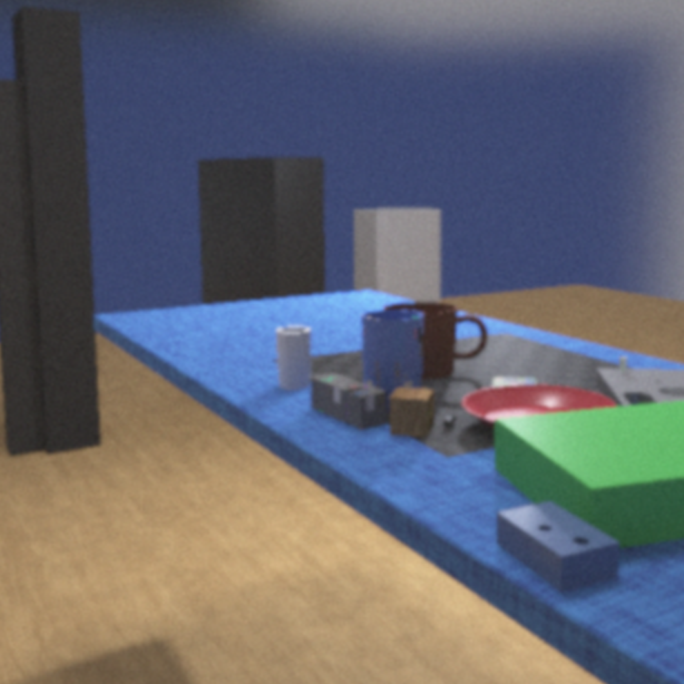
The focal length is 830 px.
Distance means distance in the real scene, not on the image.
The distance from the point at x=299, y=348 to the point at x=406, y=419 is 0.225 m.
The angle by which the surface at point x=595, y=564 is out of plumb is 0 degrees.
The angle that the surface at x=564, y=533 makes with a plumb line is 89 degrees.
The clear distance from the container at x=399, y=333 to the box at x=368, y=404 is 0.014 m.
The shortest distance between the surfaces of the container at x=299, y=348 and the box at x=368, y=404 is 0.079 m.
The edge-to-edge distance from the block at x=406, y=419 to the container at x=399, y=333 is 0.035 m.
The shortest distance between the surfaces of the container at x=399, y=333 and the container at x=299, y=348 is 0.098 m.
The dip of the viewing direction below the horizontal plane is 12 degrees.
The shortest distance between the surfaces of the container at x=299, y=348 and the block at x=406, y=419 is 0.184 m.
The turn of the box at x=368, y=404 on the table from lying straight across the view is 58 degrees.
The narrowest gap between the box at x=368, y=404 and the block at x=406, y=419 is 0.011 m.
